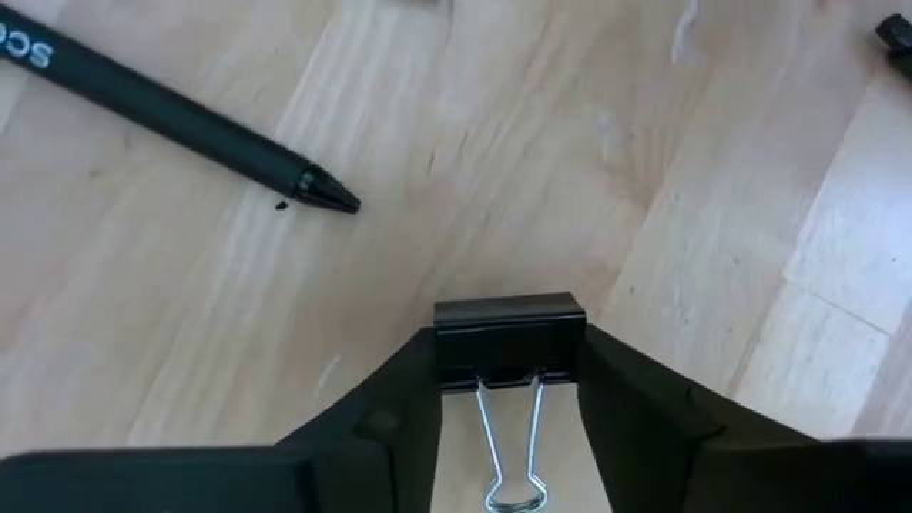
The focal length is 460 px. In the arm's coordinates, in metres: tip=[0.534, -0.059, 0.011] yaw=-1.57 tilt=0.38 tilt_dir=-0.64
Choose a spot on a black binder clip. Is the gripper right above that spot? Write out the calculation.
Black binder clip: at (509, 339)
Where the gripper would land: (502, 341)
Error right in the image ≈ -0.001 m
Error up in the image ≈ 0.002 m
Image right, in the arm's axes = (cos(yaw), sin(yaw)) = (cos(-1.57), sin(-1.57)) = (0.001, -1.000)
Image up, in the arm's axes = (-sin(yaw), cos(yaw)) = (1.000, 0.001)
Move = error right × image right + error up × image up = -0.001 × (0.001, -1.000) + 0.002 × (1.000, 0.001) = (0.002, 0.001) m
New position = tip + move = (0.534, -0.059) + (0.002, 0.001) = (0.536, -0.058) m
Distance to move = √(0.002² + 0.001²) = 0.002 m
Lined up (within 0.02 m)? 0.002 < 0.02, so yes
